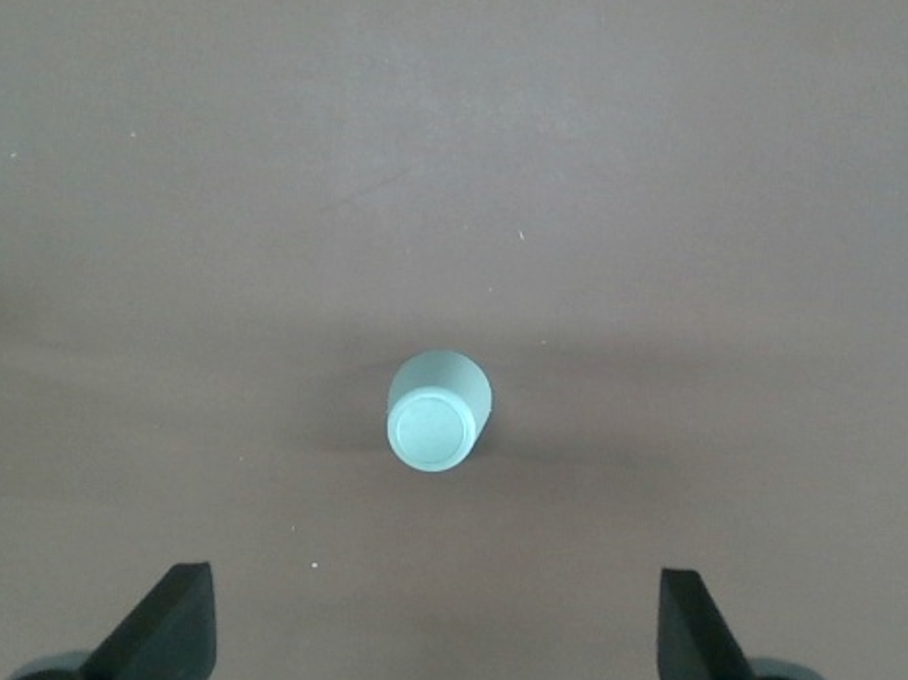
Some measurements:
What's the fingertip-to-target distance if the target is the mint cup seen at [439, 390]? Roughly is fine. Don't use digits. Thirty-one centimetres
